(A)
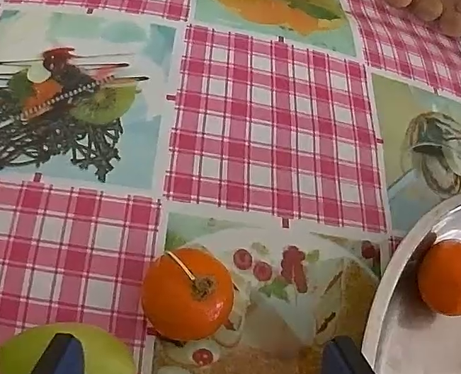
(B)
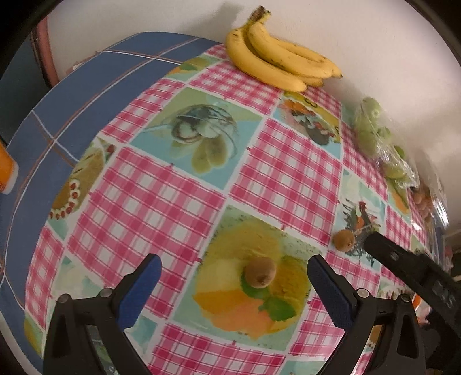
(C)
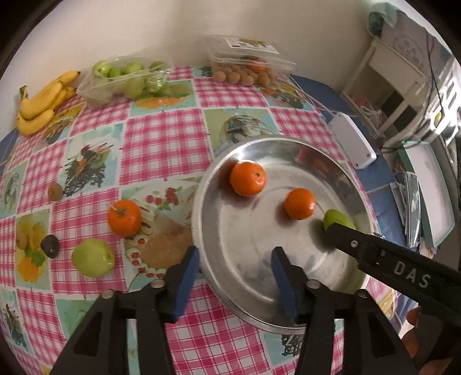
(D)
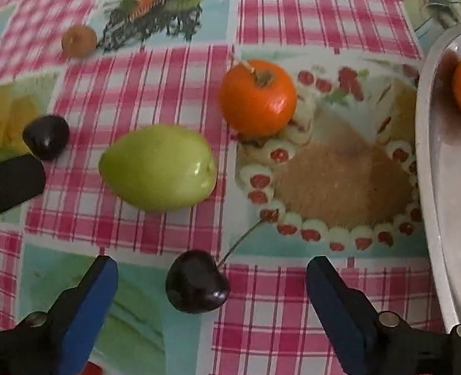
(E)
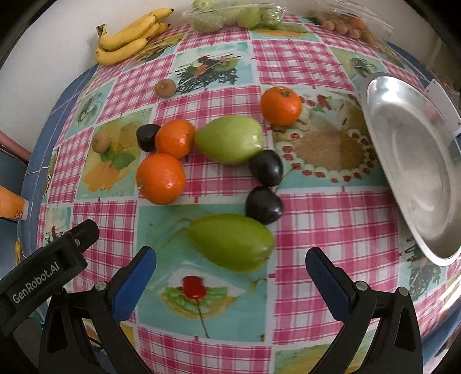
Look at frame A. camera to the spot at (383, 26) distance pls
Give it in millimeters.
approx. 315 mm
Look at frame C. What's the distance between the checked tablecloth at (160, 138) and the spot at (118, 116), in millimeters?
approx. 104 mm
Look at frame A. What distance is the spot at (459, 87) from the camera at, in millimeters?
approx. 305 mm
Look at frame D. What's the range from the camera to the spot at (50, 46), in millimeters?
approx. 186 mm
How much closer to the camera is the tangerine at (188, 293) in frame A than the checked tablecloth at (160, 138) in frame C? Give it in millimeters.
63 mm
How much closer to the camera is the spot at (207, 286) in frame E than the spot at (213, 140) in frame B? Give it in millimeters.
58 mm
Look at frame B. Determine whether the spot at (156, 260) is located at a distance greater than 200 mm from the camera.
no
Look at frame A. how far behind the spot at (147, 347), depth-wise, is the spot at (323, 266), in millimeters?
approx. 37 mm
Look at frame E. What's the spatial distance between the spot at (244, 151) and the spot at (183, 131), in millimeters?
approx. 52 mm
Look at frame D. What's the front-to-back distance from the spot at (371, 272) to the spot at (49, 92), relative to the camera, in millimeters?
approx. 50 mm
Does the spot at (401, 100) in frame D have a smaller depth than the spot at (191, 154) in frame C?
yes
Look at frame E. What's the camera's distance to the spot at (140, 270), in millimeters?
approx. 81 mm
